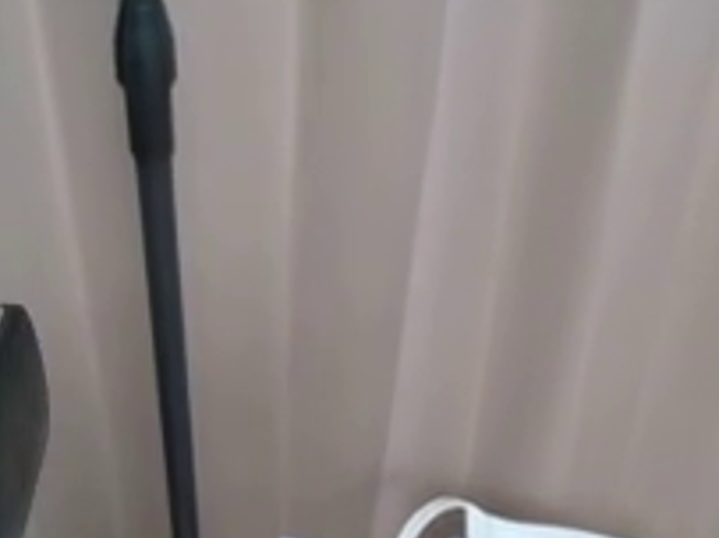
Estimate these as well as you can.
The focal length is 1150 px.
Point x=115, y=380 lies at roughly 123 cm from the camera.
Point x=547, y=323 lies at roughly 117 cm from the camera.
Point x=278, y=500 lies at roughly 135 cm from the camera.
